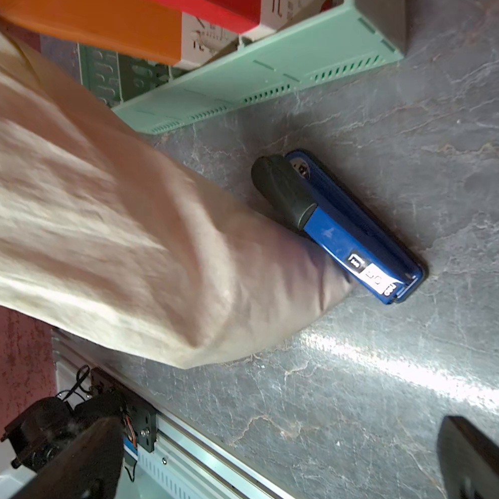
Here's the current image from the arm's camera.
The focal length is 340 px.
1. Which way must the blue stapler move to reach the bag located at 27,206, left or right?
Left.
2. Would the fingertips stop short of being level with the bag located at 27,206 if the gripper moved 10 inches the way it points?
No.
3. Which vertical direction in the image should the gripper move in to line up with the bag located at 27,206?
Up.
